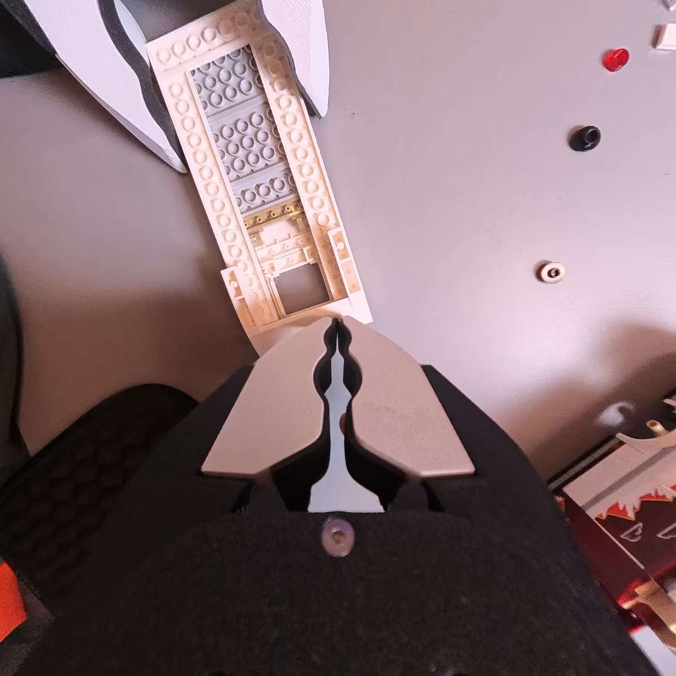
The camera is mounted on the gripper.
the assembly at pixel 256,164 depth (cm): 14.4
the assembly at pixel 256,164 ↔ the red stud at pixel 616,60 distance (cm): 17.5
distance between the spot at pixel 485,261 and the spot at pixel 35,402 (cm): 29.8
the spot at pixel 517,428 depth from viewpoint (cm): 16.4
